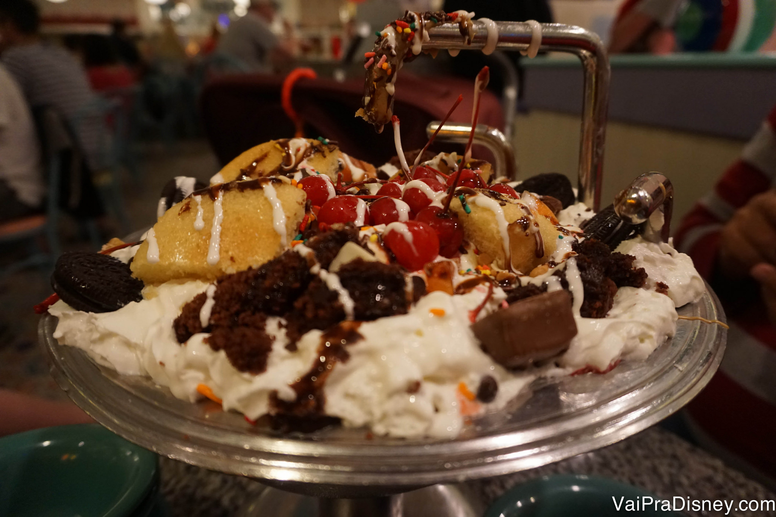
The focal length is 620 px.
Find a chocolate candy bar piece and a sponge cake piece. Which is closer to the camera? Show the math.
Chocolate candy bar piece: at (528, 329), depth ~ 24.7 cm
Sponge cake piece: at (233, 238), depth ~ 30.6 cm
Comparison: 24.7 < 30.6
Closer: chocolate candy bar piece
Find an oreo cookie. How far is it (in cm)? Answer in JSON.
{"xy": [94, 282], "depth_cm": 30.3}
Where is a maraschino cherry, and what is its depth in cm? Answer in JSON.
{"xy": [412, 243], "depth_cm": 28.8}
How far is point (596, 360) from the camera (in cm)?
26.5
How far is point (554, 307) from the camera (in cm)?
25.4
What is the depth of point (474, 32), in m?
0.33
